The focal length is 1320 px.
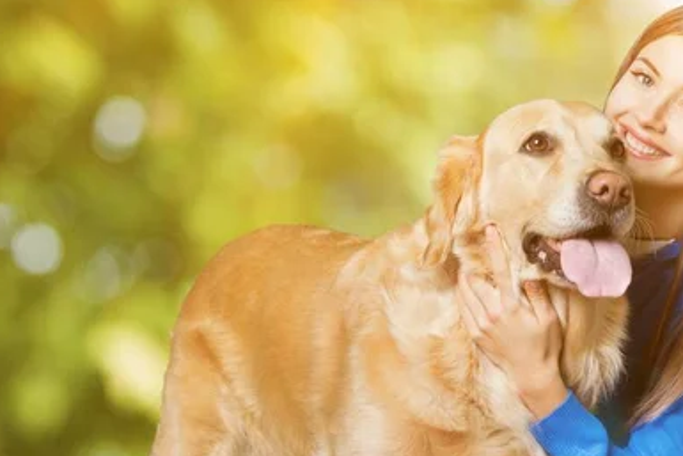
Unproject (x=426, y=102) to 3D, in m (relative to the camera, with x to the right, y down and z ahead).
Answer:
(0.20, -0.30, 3.18)

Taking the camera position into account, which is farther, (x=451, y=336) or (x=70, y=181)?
(x=70, y=181)

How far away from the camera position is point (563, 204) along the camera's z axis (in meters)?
1.60

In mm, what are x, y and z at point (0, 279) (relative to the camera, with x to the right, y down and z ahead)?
(-818, 124, 3152)

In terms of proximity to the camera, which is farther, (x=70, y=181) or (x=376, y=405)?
(x=70, y=181)

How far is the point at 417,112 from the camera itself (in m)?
3.18

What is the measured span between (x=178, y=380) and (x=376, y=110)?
3.88 feet

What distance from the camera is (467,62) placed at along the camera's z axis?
3.20m

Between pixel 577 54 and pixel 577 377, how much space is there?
1630mm

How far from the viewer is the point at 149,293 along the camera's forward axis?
3143 mm

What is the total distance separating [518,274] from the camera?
5.52 ft

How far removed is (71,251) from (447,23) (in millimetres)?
1064

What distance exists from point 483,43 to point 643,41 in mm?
1266

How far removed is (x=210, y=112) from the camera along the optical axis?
124 inches

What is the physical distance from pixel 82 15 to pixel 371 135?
74 centimetres

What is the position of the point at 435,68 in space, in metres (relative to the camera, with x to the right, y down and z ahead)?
(0.23, -0.39, 3.20)

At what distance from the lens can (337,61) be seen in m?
3.18

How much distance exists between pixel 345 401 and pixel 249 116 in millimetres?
1449

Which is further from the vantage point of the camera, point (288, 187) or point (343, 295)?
point (288, 187)

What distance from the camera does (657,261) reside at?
193 cm

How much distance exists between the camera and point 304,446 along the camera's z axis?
1970 mm
